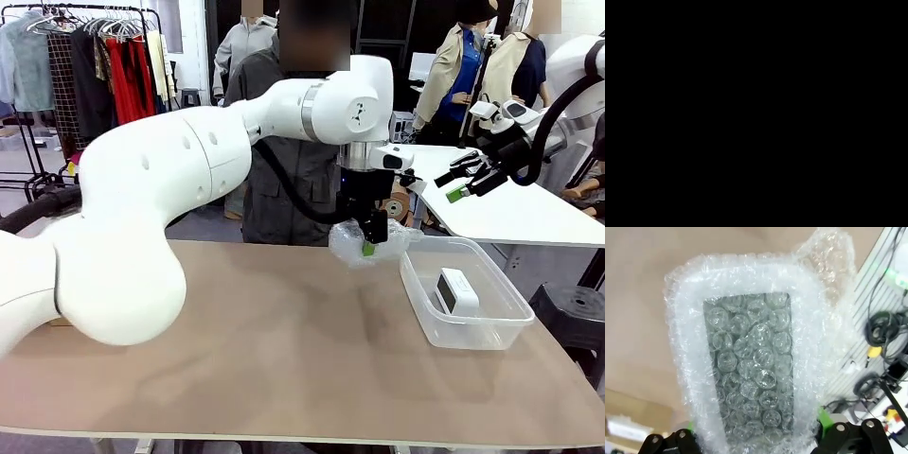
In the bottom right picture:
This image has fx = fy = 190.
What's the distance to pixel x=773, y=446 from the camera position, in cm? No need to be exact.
It's 10 centimeters away.

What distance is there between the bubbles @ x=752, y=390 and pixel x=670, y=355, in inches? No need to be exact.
It's about 15 inches.

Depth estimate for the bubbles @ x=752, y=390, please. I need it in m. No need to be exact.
Approximately 0.09 meters.

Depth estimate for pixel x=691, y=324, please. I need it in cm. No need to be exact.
It's roughly 8 centimeters from the lens.

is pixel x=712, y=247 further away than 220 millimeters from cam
Yes

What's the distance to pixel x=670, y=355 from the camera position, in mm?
That's 405 millimeters.

